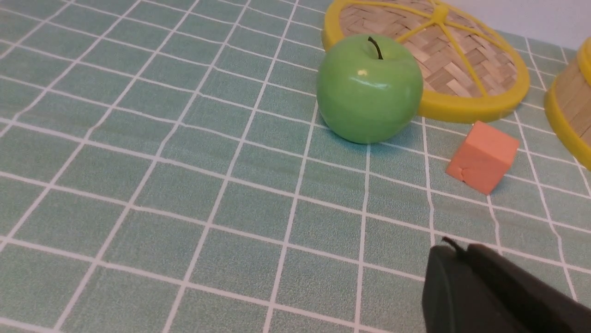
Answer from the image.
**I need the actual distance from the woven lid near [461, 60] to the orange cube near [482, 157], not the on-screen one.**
The vector from the woven lid near [461, 60] to the orange cube near [482, 157] has a length of 14.0 cm.

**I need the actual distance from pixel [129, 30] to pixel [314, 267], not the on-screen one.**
The vector from pixel [129, 30] to pixel [314, 267] has a length of 27.5 cm.

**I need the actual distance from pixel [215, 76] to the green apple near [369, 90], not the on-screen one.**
The vector from pixel [215, 76] to the green apple near [369, 90] has a length of 14.2 cm.

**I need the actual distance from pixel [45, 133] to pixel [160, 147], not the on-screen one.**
The vector from pixel [45, 133] to pixel [160, 147] has a length of 7.3 cm.

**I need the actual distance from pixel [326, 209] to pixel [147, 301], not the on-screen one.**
The vector from pixel [326, 209] to pixel [147, 301] has a length of 12.4 cm.

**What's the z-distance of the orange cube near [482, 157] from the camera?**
Relative to the camera, the orange cube near [482, 157] sits at a depth of 30.5 cm.

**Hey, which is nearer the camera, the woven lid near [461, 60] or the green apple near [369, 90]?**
Between the woven lid near [461, 60] and the green apple near [369, 90], the lens is nearest to the green apple.

